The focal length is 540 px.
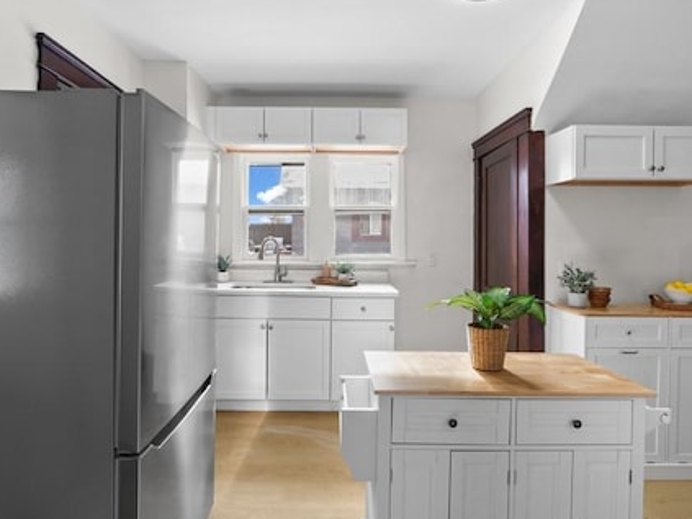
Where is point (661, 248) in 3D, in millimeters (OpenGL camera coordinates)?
(2032, 78, -3465)

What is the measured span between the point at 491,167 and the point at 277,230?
1820mm

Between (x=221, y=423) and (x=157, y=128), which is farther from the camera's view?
(x=221, y=423)

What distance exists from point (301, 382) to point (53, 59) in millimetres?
2581

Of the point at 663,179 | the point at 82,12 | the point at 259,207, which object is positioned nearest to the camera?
the point at 82,12

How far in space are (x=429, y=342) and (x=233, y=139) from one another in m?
2.30

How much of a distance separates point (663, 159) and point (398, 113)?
6.03 feet

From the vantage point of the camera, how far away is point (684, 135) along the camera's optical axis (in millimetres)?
3056

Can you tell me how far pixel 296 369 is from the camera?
12.9 feet

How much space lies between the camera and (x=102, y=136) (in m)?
1.41

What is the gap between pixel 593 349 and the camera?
3.01 meters

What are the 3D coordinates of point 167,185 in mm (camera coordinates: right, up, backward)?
(-554, 230, -1650)

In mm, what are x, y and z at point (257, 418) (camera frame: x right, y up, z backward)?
(-627, -1119, -3843)

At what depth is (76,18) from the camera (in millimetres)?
2561

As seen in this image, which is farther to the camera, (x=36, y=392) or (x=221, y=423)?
(x=221, y=423)

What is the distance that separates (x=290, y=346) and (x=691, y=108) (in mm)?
3014

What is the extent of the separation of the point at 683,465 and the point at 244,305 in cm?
287

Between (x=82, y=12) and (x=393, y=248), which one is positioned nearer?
(x=82, y=12)

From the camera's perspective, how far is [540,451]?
1835 mm

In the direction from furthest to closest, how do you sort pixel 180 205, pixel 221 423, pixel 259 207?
pixel 259 207 > pixel 221 423 > pixel 180 205

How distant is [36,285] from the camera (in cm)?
141

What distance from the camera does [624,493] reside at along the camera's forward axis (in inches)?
72.6

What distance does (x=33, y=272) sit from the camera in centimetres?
141
